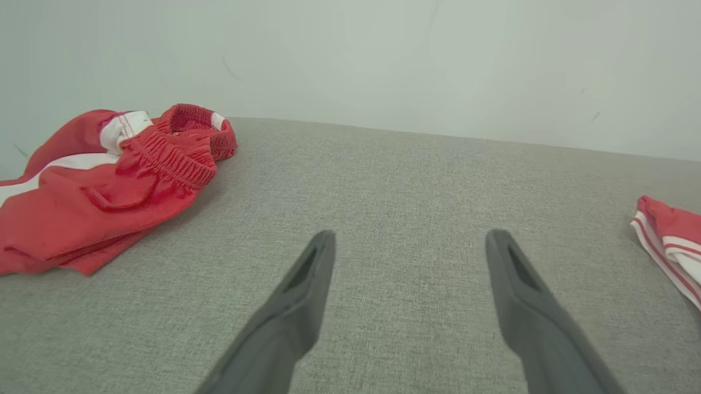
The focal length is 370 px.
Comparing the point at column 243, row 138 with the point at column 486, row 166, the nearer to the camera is the point at column 486, row 166.
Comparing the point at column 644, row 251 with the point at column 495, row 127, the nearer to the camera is the point at column 644, row 251.
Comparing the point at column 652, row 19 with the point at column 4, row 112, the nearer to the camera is the point at column 652, row 19.
